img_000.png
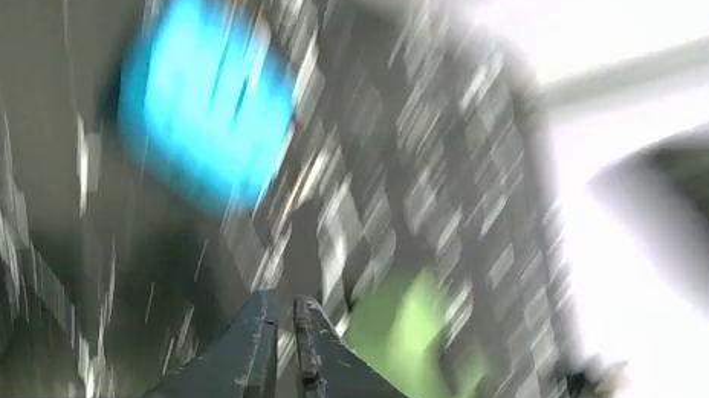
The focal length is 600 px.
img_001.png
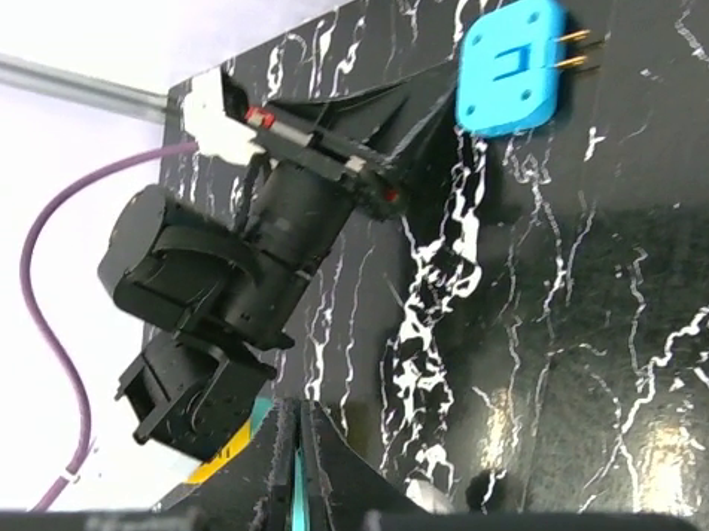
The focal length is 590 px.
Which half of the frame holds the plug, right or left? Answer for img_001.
right
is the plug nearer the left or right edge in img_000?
left
